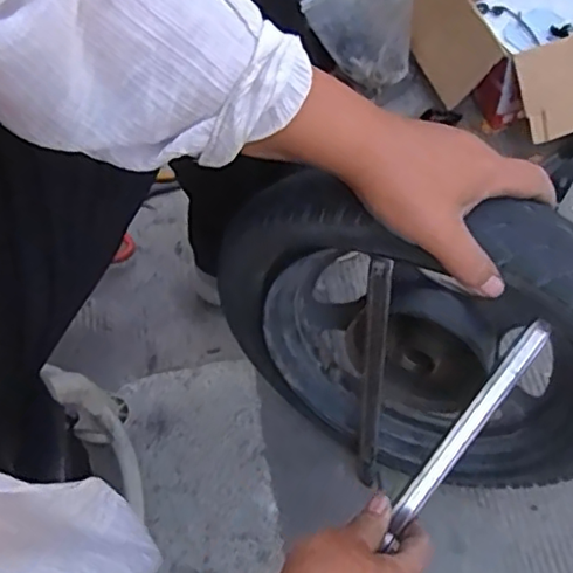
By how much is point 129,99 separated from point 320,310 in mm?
317

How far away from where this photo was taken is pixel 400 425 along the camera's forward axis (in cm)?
65.8

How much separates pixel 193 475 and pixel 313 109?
1.510ft

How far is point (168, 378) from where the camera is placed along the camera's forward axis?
0.758 m

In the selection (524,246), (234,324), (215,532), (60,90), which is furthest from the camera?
(215,532)

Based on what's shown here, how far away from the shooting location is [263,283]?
54.7 cm

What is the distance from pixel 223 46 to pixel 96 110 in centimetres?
7.1

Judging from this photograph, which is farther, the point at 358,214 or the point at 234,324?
the point at 234,324

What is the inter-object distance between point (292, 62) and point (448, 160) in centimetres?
10.4

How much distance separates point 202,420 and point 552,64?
546 mm

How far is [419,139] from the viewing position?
0.381 meters

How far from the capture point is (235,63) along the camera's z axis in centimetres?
34.6

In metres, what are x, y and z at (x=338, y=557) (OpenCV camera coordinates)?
(0.030, 0.157, 0.407)

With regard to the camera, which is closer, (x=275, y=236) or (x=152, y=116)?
(x=152, y=116)

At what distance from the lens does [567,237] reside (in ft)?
1.360

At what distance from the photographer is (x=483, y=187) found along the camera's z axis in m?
0.391

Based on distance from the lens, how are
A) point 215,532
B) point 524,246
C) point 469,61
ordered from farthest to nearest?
point 469,61 > point 215,532 > point 524,246

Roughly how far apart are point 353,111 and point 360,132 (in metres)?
0.012

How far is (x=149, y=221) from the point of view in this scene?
2.786 feet

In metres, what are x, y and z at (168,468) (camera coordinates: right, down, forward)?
(-0.121, 0.188, 0.726)

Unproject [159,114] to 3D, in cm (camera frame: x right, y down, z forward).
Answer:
(-6.4, -8.7, 34.8)

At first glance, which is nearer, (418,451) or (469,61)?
(418,451)

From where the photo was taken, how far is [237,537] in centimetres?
68.5
